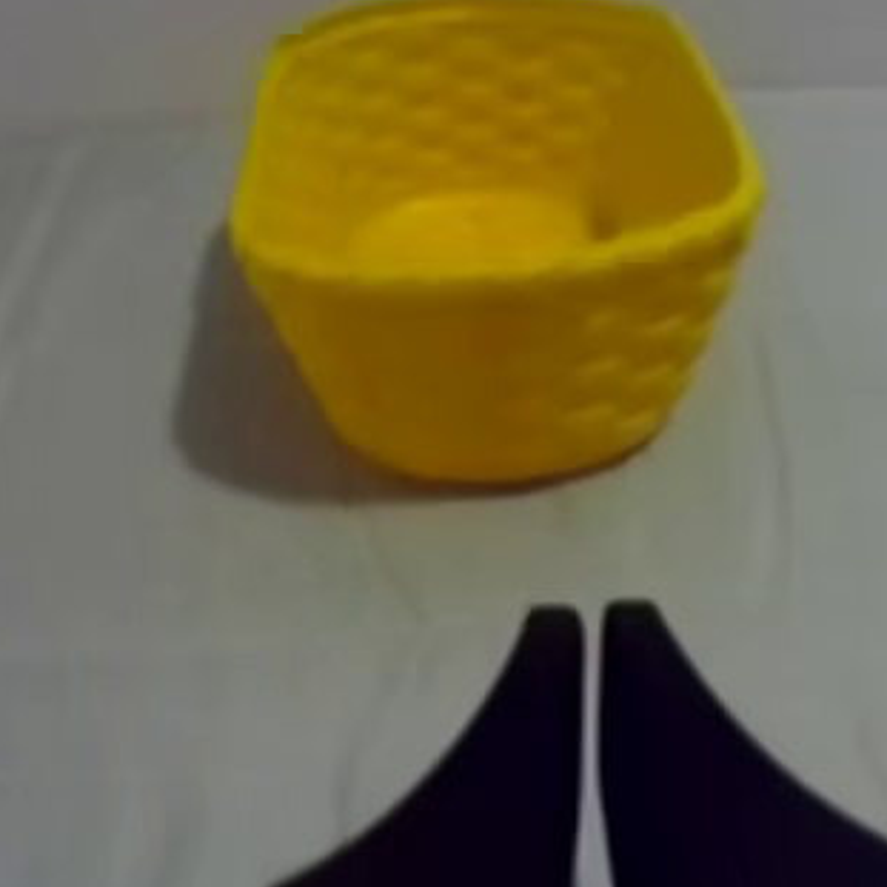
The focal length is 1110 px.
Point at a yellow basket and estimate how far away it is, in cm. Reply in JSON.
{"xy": [500, 186], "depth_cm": 56.7}
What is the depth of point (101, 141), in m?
0.646
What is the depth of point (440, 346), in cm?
36.0
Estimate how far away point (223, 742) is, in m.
0.342
